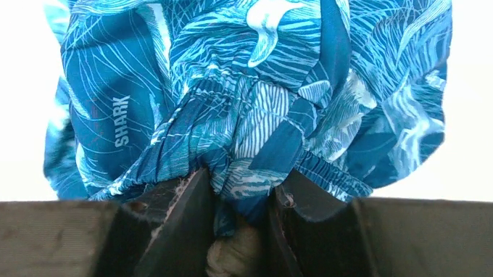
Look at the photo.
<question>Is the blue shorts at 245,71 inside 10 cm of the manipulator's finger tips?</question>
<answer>Yes.</answer>
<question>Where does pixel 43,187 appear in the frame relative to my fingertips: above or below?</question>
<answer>Below.</answer>
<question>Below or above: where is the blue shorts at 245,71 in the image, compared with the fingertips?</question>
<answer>Above.</answer>
